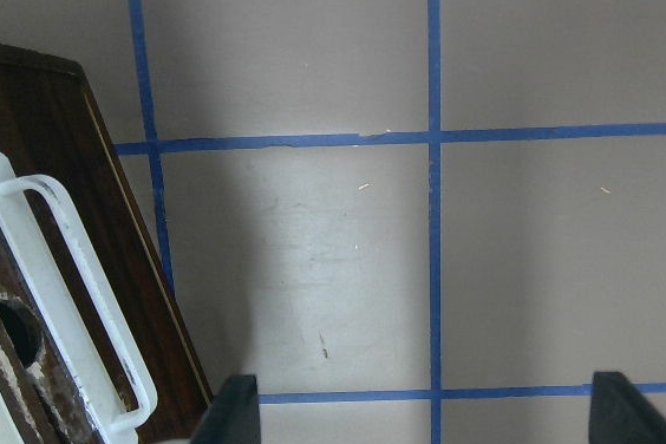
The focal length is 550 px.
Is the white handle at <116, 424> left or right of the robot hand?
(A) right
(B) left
(B) left
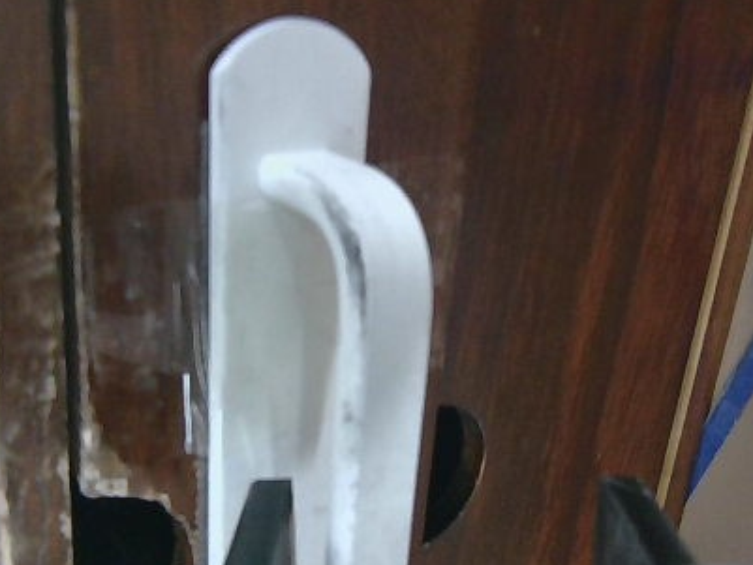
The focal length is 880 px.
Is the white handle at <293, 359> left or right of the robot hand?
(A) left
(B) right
(A) left
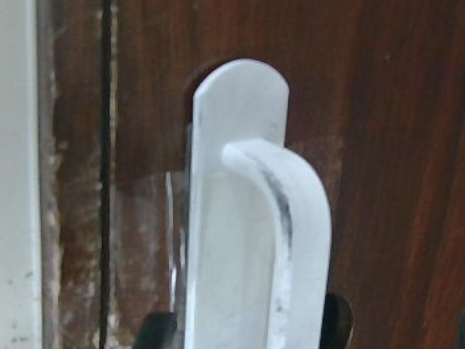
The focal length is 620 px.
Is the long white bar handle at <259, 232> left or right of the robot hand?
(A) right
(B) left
(B) left
